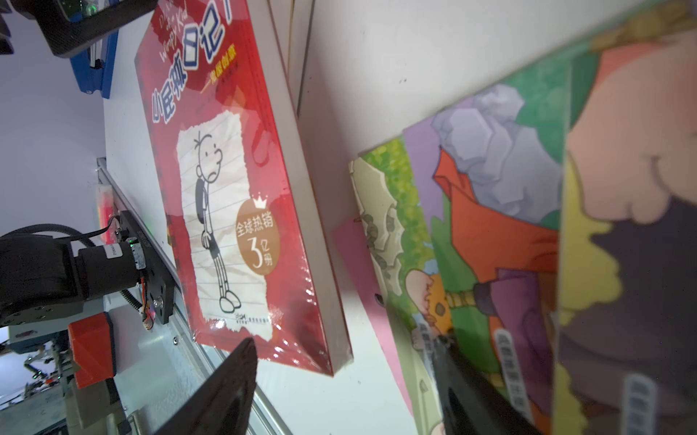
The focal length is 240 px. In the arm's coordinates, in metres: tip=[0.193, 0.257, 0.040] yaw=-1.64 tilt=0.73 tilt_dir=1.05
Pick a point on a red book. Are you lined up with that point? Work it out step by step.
Red book: pixel (252, 263)
Going straight down, the gripper lands at: (345, 349)
Gap right in the picture ≈ -0.052 m
Gap up in the picture ≈ 0.022 m
Picture right, in the arm's axes = (cos(yaw), sin(yaw)) = (cos(-1.64), sin(-1.64)) = (-0.069, -0.998)
Picture up, in the arm's axes = (-sin(yaw), cos(yaw)) = (0.998, -0.069)
Move = gap right × picture right + gap up × picture up = -0.052 × (-0.069, -0.998) + 0.022 × (0.998, -0.069) = (0.026, 0.050) m
Target = tip + move = (0.193, 0.257) + (0.026, 0.050) = (0.219, 0.307) m
Distance to move = √(0.026² + 0.050²) = 0.056 m
Lined up (within 0.02 m)? 0.056 ≥ 0.02, so no
